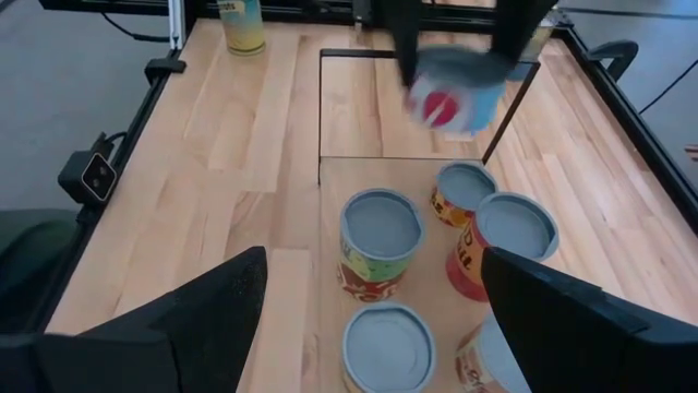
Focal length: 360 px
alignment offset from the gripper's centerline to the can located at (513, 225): Right 0.123 m and down 0.064 m.
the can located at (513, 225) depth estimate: 0.283 m.
